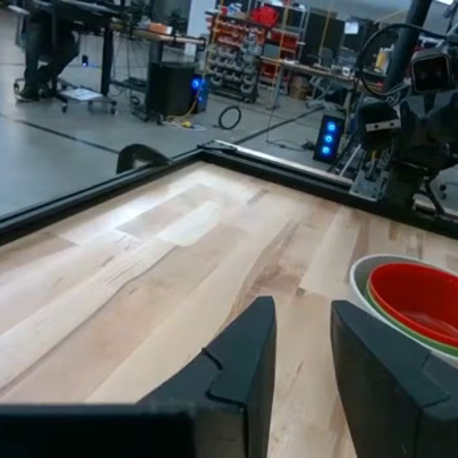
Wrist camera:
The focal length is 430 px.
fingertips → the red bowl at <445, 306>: 13 in.
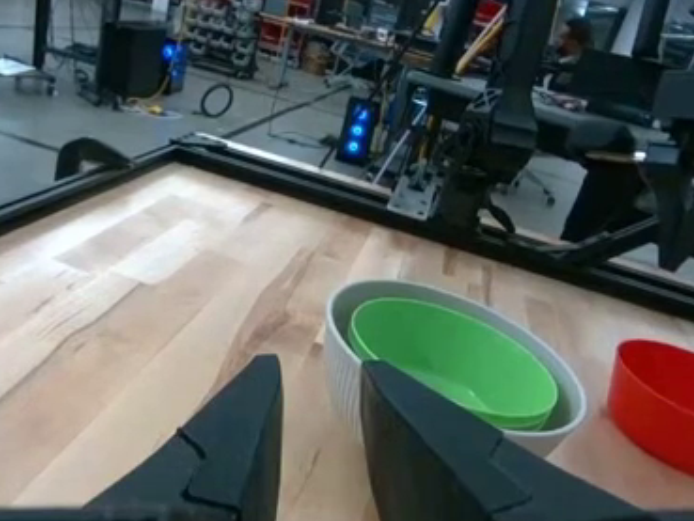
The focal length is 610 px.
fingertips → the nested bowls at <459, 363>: 13 in.
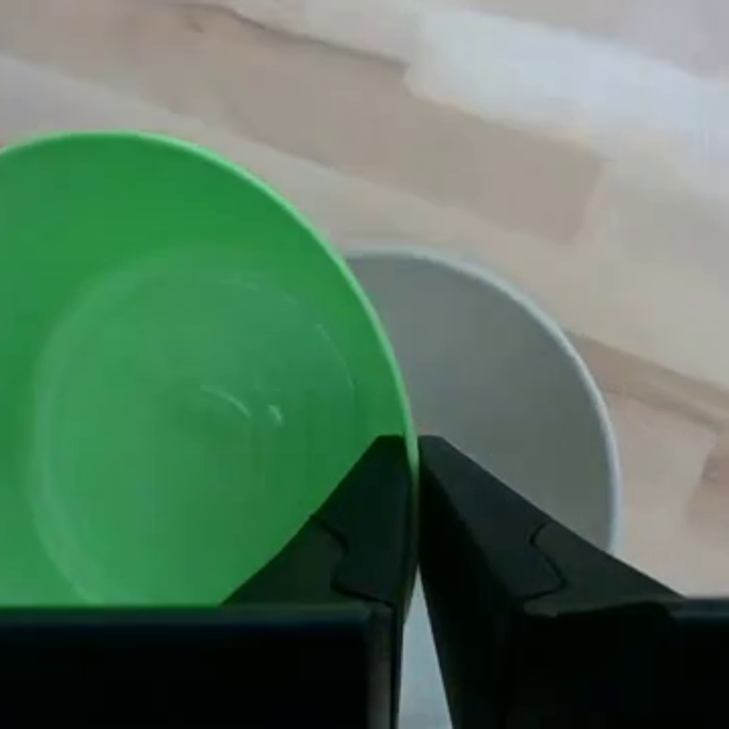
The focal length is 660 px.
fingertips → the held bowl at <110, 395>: 3 in.
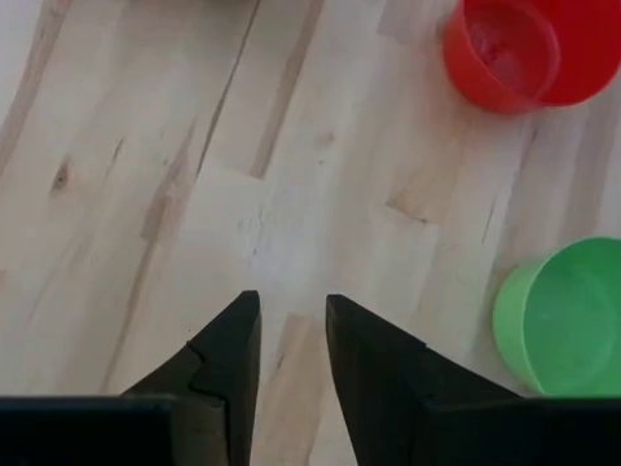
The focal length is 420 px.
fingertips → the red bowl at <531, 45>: 13 in.
